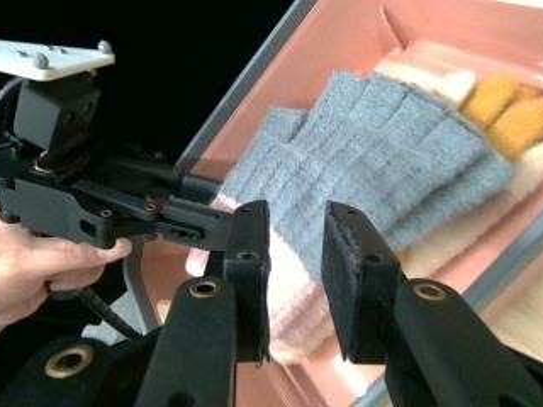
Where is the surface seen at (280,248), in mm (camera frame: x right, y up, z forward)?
(5, -22, 184)

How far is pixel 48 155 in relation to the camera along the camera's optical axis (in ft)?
0.631

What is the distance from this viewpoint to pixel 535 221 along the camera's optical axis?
0.115m

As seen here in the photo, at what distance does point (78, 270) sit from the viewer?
0.764 feet

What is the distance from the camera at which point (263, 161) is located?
0.215 meters

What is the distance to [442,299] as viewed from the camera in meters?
0.066

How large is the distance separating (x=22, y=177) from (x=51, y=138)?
0.080 feet

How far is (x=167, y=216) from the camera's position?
19.7cm

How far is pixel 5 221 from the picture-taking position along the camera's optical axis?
0.619ft

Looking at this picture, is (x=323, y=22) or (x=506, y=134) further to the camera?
(x=323, y=22)

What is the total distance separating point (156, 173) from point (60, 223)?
6.4cm

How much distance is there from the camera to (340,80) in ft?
0.745

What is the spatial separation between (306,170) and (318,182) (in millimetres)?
11

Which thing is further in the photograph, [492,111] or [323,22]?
[323,22]

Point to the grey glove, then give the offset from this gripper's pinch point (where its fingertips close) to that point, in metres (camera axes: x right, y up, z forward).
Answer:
[374,160], offset (0.045, 0.028, 0.068)

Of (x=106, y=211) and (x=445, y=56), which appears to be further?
(x=445, y=56)

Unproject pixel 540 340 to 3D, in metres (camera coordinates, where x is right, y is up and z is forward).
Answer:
(0.125, -0.063, 0.174)

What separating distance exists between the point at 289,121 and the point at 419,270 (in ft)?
0.371
